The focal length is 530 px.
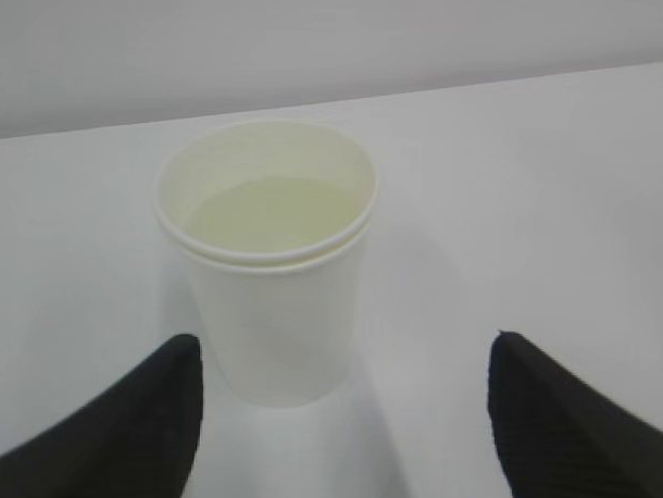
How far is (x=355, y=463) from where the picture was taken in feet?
0.64

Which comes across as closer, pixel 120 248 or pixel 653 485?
pixel 653 485

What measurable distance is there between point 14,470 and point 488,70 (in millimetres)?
465

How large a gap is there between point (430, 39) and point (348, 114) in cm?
9.7

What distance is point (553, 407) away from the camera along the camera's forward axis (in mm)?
85

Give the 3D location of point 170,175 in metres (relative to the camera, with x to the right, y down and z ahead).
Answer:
(-0.050, -0.023, 0.167)

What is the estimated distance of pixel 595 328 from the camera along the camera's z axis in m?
0.24

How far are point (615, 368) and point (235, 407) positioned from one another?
0.16 m

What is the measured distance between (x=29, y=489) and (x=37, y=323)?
0.21 m

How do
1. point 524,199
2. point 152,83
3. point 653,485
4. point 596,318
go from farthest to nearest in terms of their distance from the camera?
point 152,83
point 524,199
point 596,318
point 653,485

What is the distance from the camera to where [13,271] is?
271 millimetres

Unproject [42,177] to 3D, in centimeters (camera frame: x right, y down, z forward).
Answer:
(-18.0, -4.4, 33.6)

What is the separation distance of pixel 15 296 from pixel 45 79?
0.19 m

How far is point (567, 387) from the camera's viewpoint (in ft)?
0.29

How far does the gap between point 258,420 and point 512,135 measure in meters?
0.27

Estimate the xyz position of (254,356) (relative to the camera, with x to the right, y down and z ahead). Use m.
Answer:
(-0.026, 0.036, 0.183)

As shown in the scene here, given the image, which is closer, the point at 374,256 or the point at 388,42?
the point at 374,256

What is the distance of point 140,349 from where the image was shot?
23.4cm

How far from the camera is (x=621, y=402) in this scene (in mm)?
212

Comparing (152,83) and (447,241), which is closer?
(447,241)

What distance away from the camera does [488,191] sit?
1.061 feet

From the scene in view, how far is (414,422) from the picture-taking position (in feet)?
0.68

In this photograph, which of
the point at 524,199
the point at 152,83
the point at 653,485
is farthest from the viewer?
the point at 152,83
